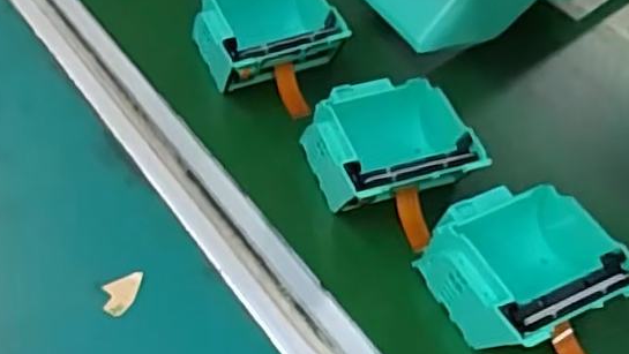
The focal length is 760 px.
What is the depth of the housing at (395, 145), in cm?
40.6
